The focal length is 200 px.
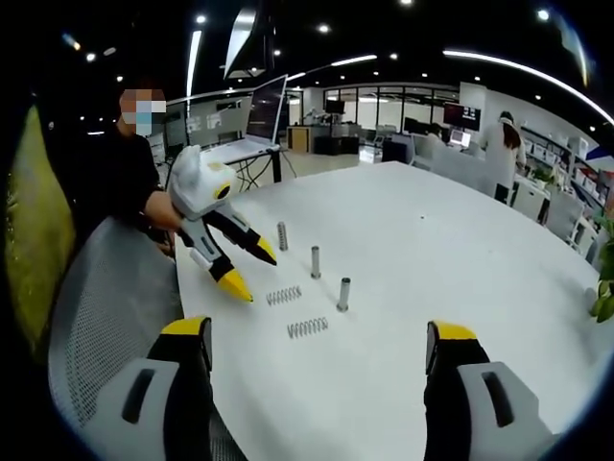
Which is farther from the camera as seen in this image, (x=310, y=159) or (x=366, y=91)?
(x=366, y=91)

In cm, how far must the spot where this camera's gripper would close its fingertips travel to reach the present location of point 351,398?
12.7

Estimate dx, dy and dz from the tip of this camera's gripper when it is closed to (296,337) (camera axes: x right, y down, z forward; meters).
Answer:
(-0.027, 0.070, 0.111)

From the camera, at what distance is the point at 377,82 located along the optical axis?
179.24 inches

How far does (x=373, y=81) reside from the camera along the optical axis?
14.980 feet

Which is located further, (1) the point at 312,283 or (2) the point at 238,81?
(2) the point at 238,81

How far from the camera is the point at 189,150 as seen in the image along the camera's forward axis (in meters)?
0.183

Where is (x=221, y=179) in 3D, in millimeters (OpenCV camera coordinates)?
(-110, -65, 214)

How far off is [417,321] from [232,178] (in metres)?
0.318

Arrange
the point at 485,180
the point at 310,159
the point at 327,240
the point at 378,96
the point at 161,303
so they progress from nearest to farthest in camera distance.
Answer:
the point at 161,303 → the point at 327,240 → the point at 485,180 → the point at 310,159 → the point at 378,96

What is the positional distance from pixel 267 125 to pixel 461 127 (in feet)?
10.265

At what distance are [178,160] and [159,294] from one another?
0.755 feet

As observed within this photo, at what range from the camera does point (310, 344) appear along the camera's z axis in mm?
229

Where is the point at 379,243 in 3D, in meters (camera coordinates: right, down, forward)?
(0.134, 0.018, 0.409)

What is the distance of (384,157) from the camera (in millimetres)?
4385

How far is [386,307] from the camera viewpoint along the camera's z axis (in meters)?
0.273

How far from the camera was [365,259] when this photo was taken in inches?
14.45

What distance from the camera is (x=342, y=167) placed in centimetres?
380.1

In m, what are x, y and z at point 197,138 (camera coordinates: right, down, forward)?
(-3.350, -2.732, 4.609)

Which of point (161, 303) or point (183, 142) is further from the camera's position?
point (183, 142)

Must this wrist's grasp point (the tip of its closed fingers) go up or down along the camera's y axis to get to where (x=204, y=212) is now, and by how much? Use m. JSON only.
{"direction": "up", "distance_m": 0.091}

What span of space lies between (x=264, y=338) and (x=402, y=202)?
1.802ft

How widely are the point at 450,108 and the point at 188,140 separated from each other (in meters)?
6.237

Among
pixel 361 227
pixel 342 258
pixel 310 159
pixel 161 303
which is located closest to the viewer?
pixel 161 303

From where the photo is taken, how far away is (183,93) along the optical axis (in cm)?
385.4

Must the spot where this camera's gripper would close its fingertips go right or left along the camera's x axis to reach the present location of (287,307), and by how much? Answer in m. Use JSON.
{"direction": "left", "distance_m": 0.044}

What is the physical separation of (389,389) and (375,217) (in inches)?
16.03
